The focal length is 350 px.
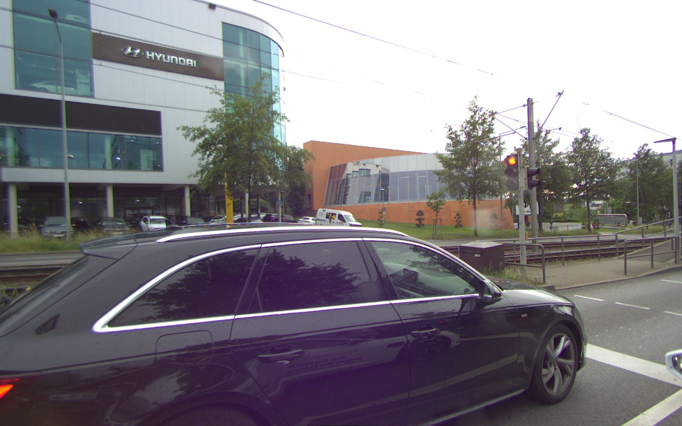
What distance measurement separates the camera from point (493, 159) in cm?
3610

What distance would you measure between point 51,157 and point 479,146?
37312 millimetres

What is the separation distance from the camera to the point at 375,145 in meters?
72.4

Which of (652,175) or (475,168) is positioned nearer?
(475,168)

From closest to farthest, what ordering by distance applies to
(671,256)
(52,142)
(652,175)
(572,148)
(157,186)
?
(671,256) → (52,142) → (157,186) → (572,148) → (652,175)

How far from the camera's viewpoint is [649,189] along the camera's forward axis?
5797cm

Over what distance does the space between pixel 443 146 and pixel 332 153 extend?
1172 inches

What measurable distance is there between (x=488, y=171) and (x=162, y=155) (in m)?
30.2

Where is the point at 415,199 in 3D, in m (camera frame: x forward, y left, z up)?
(53.25, -10.99, 2.31)

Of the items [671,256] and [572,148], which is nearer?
[671,256]

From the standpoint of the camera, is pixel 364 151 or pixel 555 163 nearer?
pixel 555 163

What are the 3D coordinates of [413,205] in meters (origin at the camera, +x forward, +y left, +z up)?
(53.15, -10.63, 1.48)

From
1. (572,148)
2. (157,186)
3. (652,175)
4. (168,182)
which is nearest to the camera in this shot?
(168,182)

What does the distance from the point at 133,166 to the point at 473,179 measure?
104 ft

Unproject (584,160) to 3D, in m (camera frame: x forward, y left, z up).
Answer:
(46.30, -31.92, 6.93)

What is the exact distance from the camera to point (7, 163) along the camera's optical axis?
25.6 m

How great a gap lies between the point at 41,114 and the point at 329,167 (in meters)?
43.8

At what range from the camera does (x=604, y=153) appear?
4732cm

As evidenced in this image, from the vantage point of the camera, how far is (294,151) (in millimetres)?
25777

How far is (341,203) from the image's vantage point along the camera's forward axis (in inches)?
2343

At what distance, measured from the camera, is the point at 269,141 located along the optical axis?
24380mm

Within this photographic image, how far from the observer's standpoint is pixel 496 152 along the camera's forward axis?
36229 millimetres

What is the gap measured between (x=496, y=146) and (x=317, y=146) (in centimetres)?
3489
